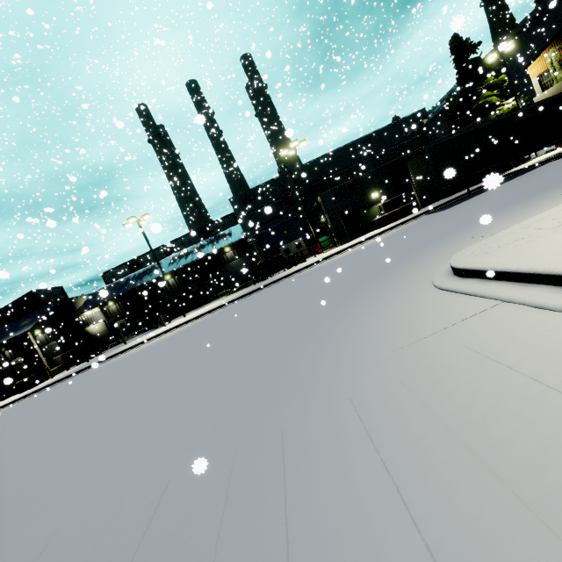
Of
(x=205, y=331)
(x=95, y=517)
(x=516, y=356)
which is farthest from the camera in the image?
(x=205, y=331)

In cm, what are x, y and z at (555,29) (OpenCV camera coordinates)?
(3320, -3044, 3400)

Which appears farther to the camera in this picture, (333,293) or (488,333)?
(333,293)

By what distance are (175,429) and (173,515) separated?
191 cm

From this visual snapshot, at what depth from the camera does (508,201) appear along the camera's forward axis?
10812 mm

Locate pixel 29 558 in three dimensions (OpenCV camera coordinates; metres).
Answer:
(-2.64, 2.92, 2.95)

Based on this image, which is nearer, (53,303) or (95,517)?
(95,517)

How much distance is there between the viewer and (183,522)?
8.11 feet

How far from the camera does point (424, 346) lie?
3496mm

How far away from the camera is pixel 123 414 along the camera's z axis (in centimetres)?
642

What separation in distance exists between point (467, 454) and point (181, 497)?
2622mm

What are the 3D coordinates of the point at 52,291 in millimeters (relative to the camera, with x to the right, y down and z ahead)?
(-31138, 1494, 38250)

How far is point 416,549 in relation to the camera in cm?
154

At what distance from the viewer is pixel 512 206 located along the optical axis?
954 cm

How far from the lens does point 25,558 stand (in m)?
2.98

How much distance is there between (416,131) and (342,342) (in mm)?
36643

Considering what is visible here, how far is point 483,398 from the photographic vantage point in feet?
7.66

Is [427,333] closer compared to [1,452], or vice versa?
[427,333]

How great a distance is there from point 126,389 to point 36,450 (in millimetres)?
2402

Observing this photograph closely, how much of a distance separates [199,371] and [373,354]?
184 inches

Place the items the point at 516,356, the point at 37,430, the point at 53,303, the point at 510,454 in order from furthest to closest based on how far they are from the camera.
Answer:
1. the point at 53,303
2. the point at 37,430
3. the point at 516,356
4. the point at 510,454

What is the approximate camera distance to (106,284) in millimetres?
43812

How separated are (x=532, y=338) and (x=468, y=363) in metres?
0.64
